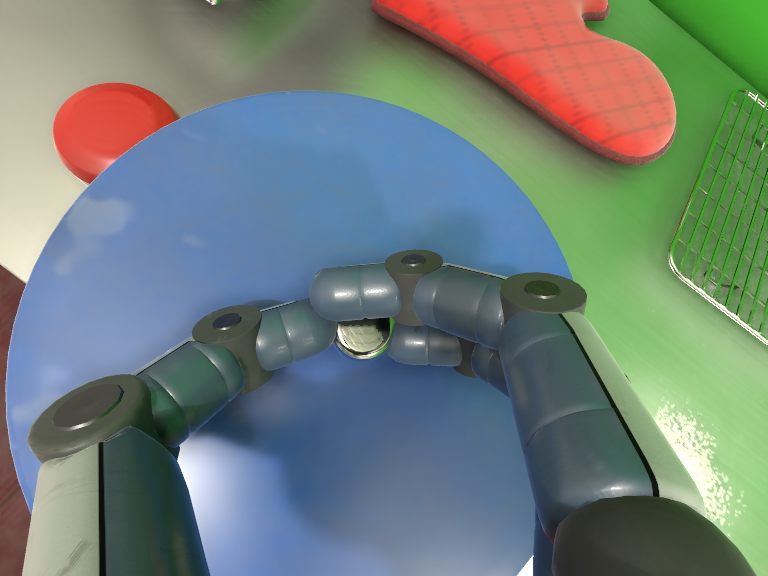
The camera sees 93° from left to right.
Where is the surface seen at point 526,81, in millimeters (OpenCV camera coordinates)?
(121, -175, 306)

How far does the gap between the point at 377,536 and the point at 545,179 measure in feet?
0.988

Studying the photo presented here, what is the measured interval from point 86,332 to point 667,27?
23.12 inches

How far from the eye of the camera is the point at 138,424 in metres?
0.072

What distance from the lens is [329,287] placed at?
3.76 inches

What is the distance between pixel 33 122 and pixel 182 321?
234mm

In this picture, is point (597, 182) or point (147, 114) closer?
point (147, 114)

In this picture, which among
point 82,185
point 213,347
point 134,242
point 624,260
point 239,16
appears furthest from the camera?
point 624,260

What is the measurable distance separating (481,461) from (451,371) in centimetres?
3.2

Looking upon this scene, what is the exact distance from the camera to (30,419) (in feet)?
0.325

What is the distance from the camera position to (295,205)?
0.429ft

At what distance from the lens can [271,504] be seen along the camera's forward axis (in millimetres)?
108

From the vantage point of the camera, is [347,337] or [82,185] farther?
[82,185]

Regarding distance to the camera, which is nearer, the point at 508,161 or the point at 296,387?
the point at 296,387

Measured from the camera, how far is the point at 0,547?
0.776m

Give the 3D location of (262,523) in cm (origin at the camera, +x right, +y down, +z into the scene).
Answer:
(-3.6, 6.9, 10.6)

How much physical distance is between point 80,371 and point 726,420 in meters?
0.425

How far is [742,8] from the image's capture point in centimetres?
37.6

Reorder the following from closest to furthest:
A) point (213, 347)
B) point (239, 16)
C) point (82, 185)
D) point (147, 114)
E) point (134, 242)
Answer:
point (213, 347), point (134, 242), point (147, 114), point (82, 185), point (239, 16)

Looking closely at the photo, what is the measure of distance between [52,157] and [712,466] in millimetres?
523

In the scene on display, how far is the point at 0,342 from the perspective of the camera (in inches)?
33.90

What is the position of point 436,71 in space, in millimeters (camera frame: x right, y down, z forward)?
(46, -190, 317)

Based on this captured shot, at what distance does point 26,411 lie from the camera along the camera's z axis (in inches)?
3.91
